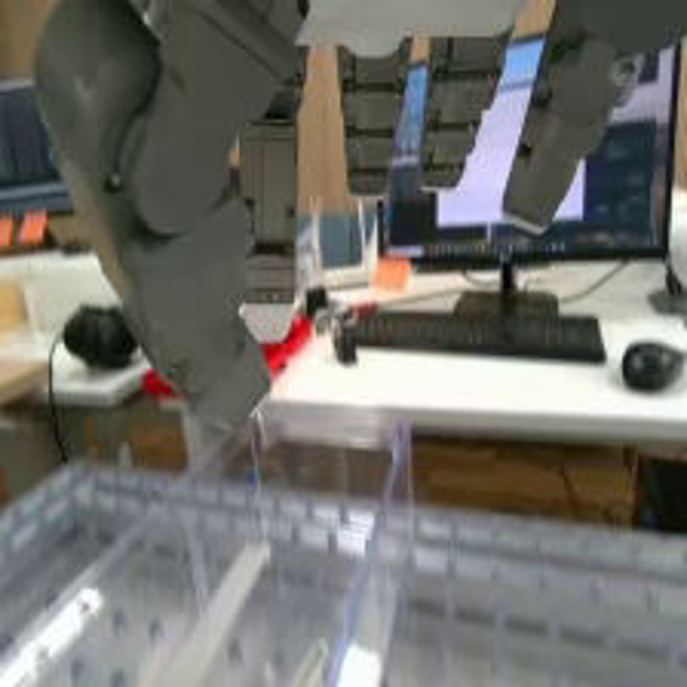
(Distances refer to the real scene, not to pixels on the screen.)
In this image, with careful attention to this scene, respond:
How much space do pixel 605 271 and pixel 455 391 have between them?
680mm

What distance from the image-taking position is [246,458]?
261mm

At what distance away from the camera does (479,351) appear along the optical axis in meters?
0.691

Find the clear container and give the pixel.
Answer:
(394, 513)

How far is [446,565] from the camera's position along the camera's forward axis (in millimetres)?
239

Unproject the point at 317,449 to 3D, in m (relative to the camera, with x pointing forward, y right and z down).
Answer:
(0.261, -0.019, 0.050)

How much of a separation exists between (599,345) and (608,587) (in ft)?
1.647

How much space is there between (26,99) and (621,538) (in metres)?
1.711

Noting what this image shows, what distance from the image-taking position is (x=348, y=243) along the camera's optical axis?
232.9 cm

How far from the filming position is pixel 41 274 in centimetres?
111.1

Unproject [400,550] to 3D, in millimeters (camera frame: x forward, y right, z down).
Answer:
(216, 27, 81)

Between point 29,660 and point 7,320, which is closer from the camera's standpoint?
point 29,660

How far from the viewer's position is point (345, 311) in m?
0.958

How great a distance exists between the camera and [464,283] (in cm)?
107.1

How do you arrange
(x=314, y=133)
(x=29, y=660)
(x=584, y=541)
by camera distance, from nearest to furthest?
(x=29, y=660)
(x=584, y=541)
(x=314, y=133)

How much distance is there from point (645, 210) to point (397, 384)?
20.43 inches

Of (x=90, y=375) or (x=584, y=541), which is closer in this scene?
(x=584, y=541)

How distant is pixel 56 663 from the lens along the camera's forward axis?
0.200 m
